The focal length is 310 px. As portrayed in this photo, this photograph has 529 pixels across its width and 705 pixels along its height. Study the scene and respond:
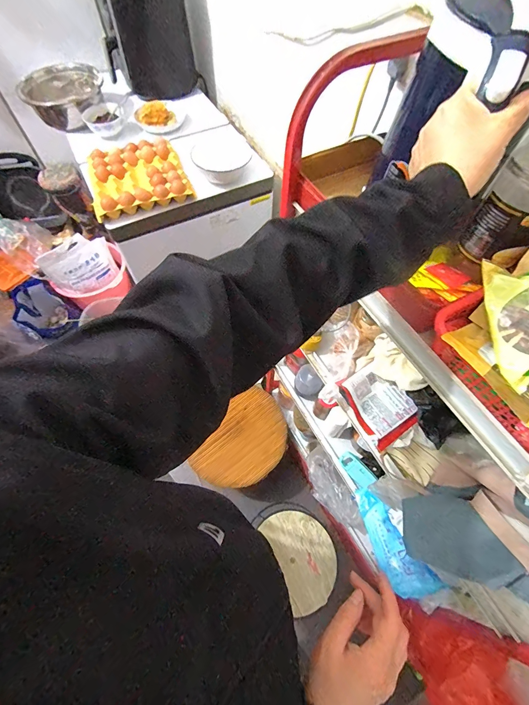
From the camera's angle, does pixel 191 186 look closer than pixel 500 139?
No

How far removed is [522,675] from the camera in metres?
0.742

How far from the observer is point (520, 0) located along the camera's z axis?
26.2 centimetres

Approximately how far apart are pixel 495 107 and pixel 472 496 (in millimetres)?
538

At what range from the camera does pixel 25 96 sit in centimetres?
101.0

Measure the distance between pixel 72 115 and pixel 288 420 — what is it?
131.9 centimetres

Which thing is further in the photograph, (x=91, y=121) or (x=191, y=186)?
(x=91, y=121)

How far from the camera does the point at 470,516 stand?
0.487 metres

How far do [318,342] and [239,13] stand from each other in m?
1.211

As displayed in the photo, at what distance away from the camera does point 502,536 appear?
44.8 cm

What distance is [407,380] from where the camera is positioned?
1.995ft

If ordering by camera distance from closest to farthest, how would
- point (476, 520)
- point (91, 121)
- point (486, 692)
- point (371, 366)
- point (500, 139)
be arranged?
point (500, 139), point (476, 520), point (371, 366), point (486, 692), point (91, 121)

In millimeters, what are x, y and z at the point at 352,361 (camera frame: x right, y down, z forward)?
(193, 20, 693)

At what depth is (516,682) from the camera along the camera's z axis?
2.450ft

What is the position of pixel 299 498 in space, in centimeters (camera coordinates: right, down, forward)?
(14.8, 61.4, 132.4)

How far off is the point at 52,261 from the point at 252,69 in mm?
1126

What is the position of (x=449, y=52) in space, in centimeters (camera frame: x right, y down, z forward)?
(17.9, -29.1, 30.4)

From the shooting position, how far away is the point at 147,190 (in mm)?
881

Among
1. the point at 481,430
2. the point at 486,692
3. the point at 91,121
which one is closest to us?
the point at 481,430

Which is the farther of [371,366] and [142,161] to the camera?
[142,161]

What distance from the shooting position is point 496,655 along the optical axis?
0.752 meters

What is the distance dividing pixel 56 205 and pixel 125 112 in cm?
79.5

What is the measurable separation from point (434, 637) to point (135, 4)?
80.59 inches
